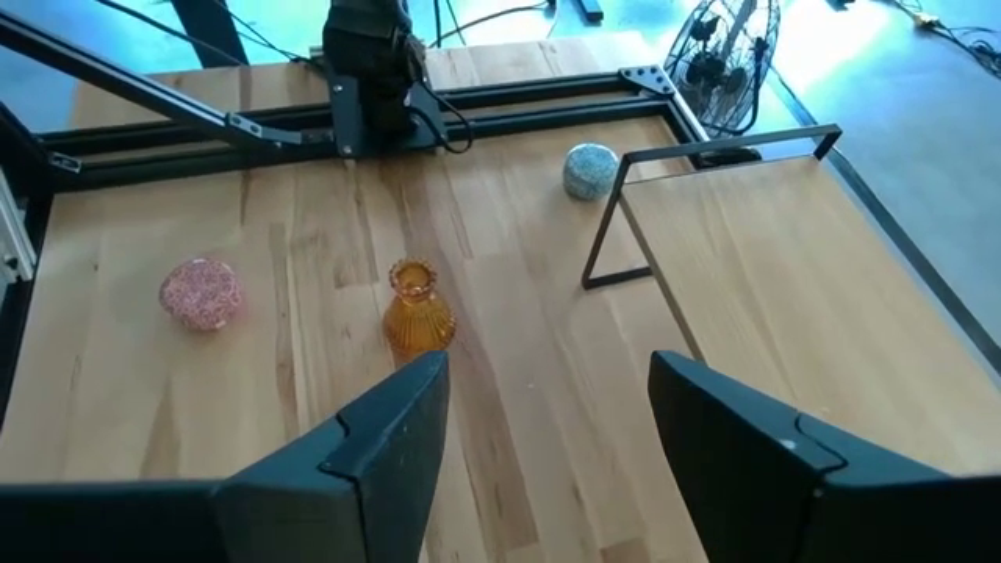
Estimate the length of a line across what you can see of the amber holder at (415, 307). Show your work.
Actual span ~ 6.0 cm
Opposite edges: (383, 321), (441, 297)
Apparent span = sqrt((441 - 383)**2 + (321 - 297)**2) = 63 px
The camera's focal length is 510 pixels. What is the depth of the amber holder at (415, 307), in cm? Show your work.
Depth = focal length * actual span / apparent span = 510 * 6.0 / 63 = 48.6 cm
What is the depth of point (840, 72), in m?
2.205
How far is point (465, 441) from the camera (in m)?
0.439
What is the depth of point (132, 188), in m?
0.546
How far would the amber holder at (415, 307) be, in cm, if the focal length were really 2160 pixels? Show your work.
Depth = focal length * actual span / apparent span = 2160 * 6.0 / 63 = 205.7 cm
